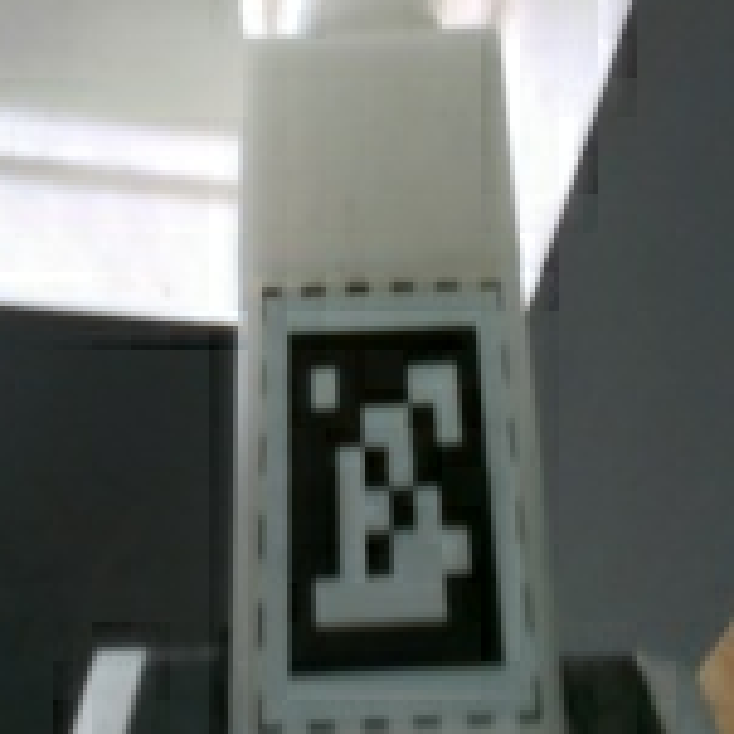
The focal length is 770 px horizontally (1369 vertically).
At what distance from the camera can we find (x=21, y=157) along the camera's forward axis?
133mm

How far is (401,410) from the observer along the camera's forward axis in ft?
0.243

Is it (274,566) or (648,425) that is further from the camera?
(648,425)

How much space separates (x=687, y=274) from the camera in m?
0.211

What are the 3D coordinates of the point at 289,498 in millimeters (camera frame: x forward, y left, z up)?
(72, 7, -7)

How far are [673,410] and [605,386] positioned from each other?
0.99 inches

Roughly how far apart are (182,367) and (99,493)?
4.4 centimetres

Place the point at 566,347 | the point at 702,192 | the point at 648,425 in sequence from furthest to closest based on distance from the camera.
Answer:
1. the point at 648,425
2. the point at 566,347
3. the point at 702,192

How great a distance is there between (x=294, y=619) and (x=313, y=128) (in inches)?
1.11

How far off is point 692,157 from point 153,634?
0.637 ft

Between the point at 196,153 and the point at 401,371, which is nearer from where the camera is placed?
the point at 401,371

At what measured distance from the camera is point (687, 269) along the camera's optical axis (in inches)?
8.25

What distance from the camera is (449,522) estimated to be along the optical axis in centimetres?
7.3

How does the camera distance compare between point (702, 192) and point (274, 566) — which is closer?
point (274, 566)

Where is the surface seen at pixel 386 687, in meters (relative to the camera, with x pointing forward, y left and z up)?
(0.070, -0.002, -0.016)

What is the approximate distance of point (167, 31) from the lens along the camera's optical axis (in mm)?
140

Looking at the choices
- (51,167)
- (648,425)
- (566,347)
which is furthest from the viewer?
(648,425)

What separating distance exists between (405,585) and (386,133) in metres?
0.026

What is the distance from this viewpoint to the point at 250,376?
74 millimetres

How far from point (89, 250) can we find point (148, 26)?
2.7cm

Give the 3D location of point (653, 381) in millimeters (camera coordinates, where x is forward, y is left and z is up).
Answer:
(232, -85, -2)

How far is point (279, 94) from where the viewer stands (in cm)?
7.9

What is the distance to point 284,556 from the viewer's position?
0.071 m
